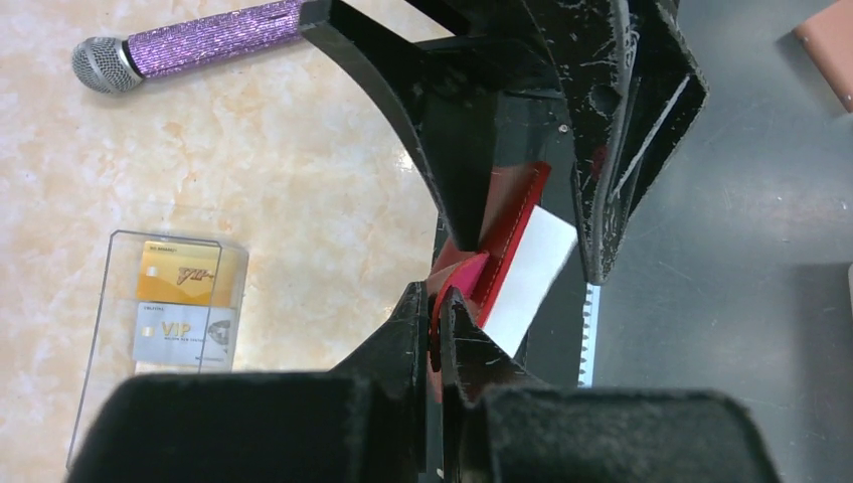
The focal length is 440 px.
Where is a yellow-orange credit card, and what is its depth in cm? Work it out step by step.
Location: (182, 269)
Endpoints: (141, 270), (233, 277)
Apparent size = √((233 − 141)² + (277 − 270)²) = 92 px
Real size ≈ 8.6 cm
Depth = focal length × real size / apparent size = 440 × 8.6 / 92 = 41.1 cm
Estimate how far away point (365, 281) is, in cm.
42.6
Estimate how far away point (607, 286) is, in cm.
42.6
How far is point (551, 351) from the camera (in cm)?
41.7
